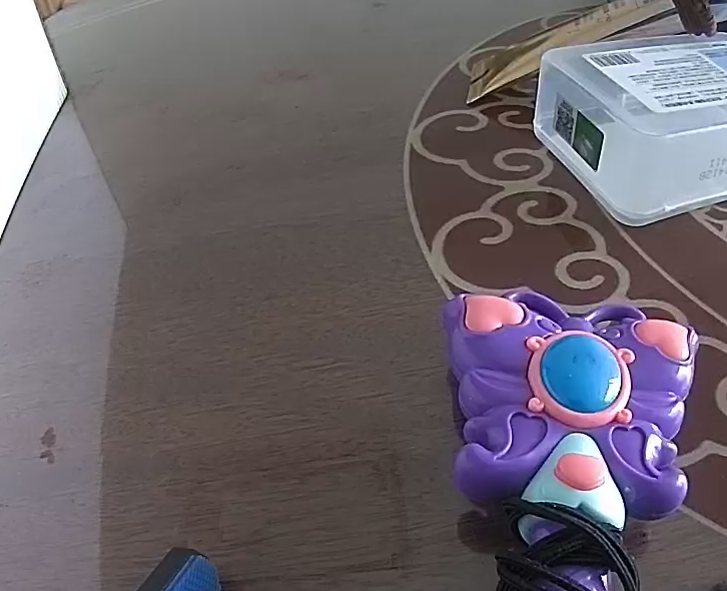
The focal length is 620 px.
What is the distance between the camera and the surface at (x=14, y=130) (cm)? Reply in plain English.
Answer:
Estimated at 23.2 cm.
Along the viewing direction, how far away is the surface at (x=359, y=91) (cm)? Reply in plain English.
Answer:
It's 23.5 cm away.
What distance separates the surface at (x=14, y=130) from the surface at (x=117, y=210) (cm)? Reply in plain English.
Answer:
It comes to 8.3 cm.
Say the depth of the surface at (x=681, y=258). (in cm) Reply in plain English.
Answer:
It's about 15.3 cm away.
